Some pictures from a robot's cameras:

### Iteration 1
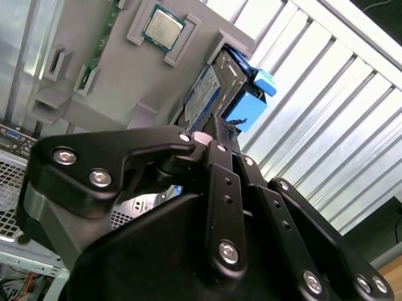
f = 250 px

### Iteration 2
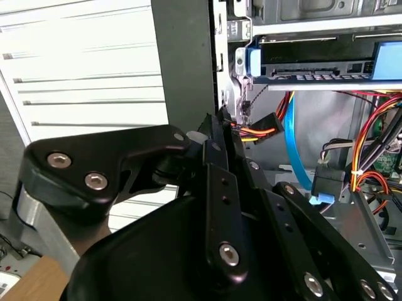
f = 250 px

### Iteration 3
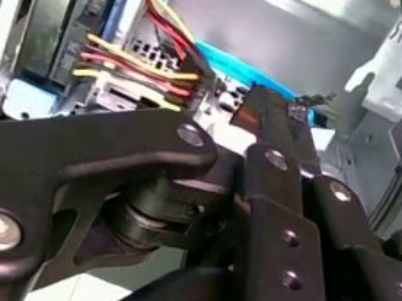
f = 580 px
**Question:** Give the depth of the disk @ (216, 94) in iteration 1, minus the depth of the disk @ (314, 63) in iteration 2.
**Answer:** 0.054m

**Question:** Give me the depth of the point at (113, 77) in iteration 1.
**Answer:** about 0.312m

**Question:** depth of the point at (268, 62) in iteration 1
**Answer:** about 0.319m

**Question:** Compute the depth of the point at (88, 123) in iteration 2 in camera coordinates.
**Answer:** about 0.430m

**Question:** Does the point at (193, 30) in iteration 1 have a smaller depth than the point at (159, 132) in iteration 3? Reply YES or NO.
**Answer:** NO

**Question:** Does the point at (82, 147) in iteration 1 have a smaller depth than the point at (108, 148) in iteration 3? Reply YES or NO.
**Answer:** YES

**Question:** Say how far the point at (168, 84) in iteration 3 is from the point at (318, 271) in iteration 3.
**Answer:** about 0.136m

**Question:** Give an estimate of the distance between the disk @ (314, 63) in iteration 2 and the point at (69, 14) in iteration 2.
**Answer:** about 0.352m

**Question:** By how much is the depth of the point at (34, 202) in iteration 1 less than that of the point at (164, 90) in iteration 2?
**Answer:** 0.095m

